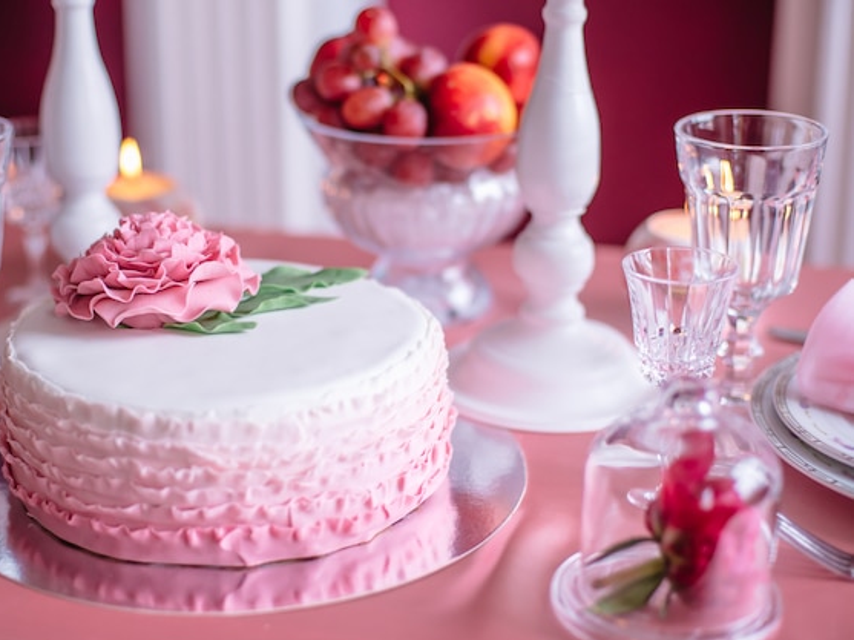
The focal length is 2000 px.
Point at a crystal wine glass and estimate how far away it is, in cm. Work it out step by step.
Pixel: (752, 211)
Endpoints: (748, 398), (752, 109)
Span in the image = sqrt((752 - 748)^2 + (398 - 109)^2) = 289 px
Actual span: about 17.9 cm
Depth = focal length * actual span / span in the image = 2000 * 17.9 / 289 = 123.9 cm
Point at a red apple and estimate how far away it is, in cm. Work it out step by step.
Pixel: (471, 112)
Endpoints: (463, 63), (479, 166)
Span in the image = sqrt((479 - 463)^2 + (166 - 63)^2) = 104 px
Actual span: about 7.2 cm
Depth = focal length * actual span / span in the image = 2000 * 7.2 / 104 = 138.5 cm
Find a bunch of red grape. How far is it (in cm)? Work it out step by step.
Pixel: (371, 79)
Endpoints: (293, 91), (446, 66)
Span in the image = sqrt((446 - 293)^2 + (91 - 66)^2) = 155 px
Actual span: about 10.9 cm
Depth = focal length * actual span / span in the image = 2000 * 10.9 / 155 = 140.6 cm
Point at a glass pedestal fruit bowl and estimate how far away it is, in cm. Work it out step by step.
Pixel: (423, 209)
Endpoints: (301, 115), (489, 286)
Span in the image = sqrt((489 - 301)^2 + (286 - 115)^2) = 254 px
Actual span: about 18.1 cm
Depth = focal length * actual span / span in the image = 2000 * 18.1 / 254 = 142.5 cm
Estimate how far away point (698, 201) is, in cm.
125.1
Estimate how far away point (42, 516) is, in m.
1.14
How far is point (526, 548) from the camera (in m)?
1.13
